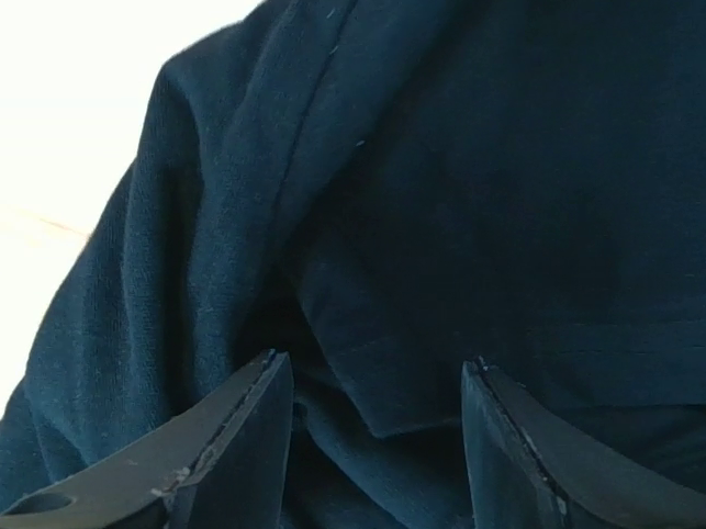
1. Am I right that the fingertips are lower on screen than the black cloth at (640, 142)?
yes
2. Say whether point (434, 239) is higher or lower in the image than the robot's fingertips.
higher
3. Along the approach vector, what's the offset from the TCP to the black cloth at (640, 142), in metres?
0.031 m
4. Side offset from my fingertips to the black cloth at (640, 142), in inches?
right 2.1 in
